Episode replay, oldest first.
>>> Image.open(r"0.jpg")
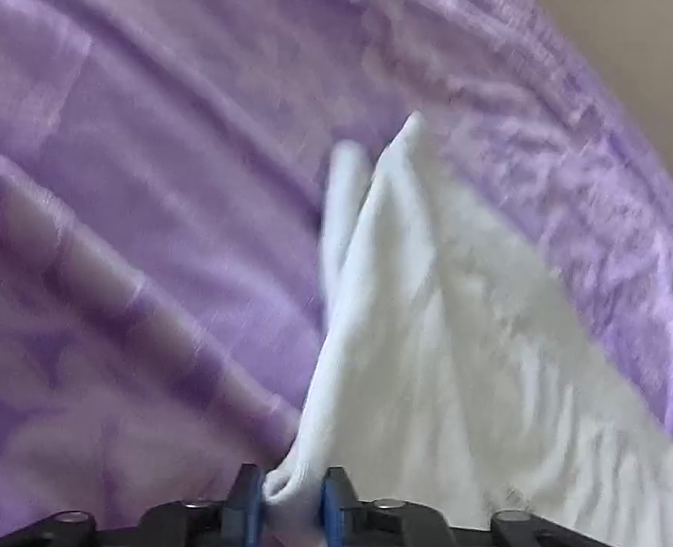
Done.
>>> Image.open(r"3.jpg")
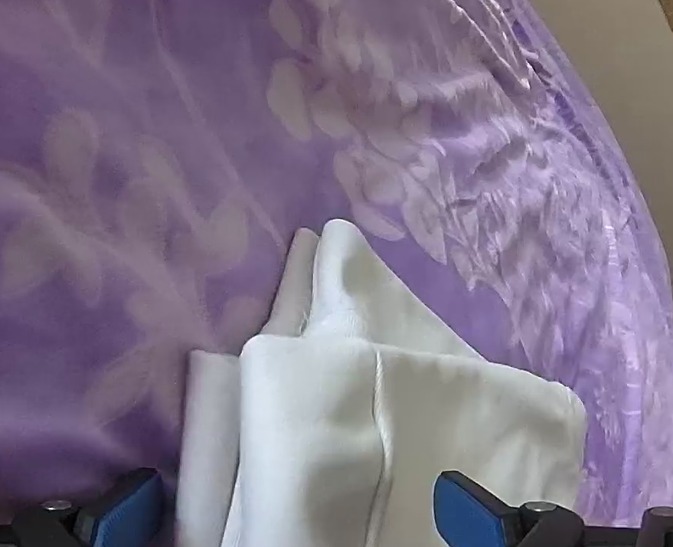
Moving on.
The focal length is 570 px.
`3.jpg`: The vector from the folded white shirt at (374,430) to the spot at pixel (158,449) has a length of 5.7 centimetres.
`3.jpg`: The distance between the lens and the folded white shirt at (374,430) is 14.9 centimetres.
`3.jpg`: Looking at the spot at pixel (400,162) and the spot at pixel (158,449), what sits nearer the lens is the spot at pixel (158,449).
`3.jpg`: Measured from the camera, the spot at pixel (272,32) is 21.3 centimetres away.
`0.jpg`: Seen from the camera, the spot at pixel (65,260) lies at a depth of 15.1 centimetres.
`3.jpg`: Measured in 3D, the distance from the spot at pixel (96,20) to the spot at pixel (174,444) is 12.1 centimetres.
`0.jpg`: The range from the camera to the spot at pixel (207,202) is 22.0 centimetres.
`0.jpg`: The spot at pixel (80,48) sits 18.2 centimetres from the camera.
